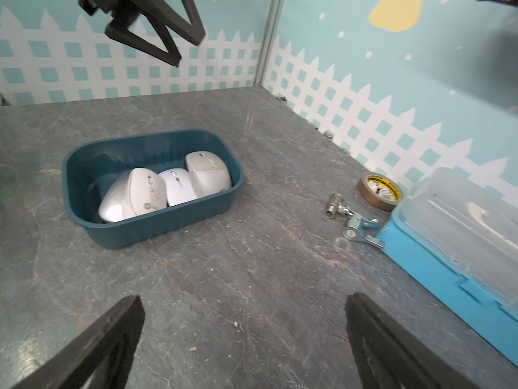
1. Tell me which way, left or right, the TCP should go for the storage box @ (96,163).
Left.
2. Given the gripper's current pointing direction, how far ahead of the fingertips is the storage box @ (96,163)?
27.6 cm.
3. Robot self-check: advance 50 cm in gripper direction; still short of the smaller white mouse @ (180,192)? (Y/N)
N.
4. Where does the smaller white mouse @ (180,192) sit, left or right, with respect to the gripper?
Left.
